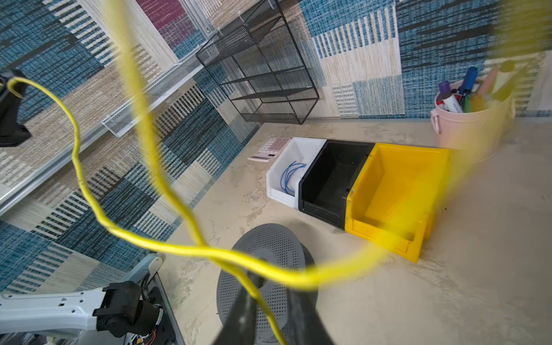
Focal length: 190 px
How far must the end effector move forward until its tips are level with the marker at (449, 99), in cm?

28.1 cm

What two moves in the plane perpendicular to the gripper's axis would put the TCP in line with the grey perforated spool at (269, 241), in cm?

left 0.5 cm; down 22.4 cm

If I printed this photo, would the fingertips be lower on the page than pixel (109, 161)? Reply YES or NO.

YES

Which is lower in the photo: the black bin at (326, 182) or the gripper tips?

the gripper tips

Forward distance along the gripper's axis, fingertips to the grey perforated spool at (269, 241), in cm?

24.3 cm

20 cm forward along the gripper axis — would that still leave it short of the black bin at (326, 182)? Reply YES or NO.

YES

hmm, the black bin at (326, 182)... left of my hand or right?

right

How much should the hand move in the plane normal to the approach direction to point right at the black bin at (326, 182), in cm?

right 14.7 cm; down 17.2 cm

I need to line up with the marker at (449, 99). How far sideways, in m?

right 0.305 m

